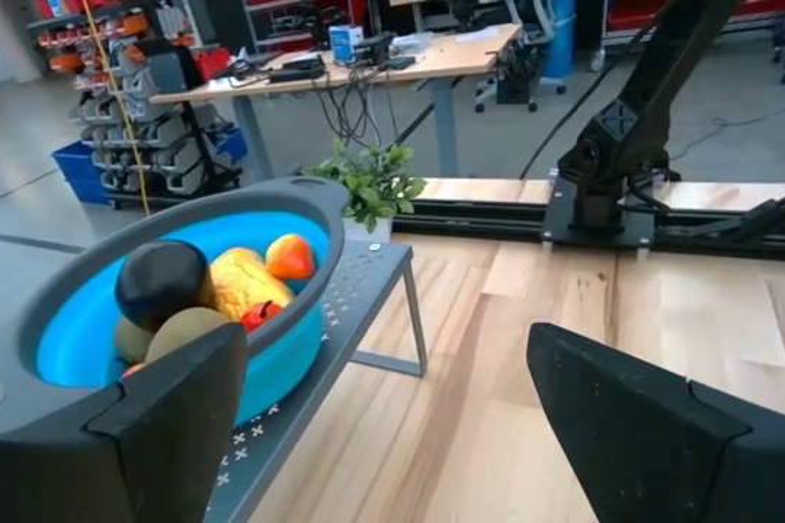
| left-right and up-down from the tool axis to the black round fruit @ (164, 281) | 11.3 cm to the left and 4.2 cm down |
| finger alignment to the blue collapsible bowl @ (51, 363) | 17.7 cm to the left and 8.5 cm down |
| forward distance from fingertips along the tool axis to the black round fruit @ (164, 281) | 14.6 cm |
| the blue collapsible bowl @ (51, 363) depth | 26.1 cm |
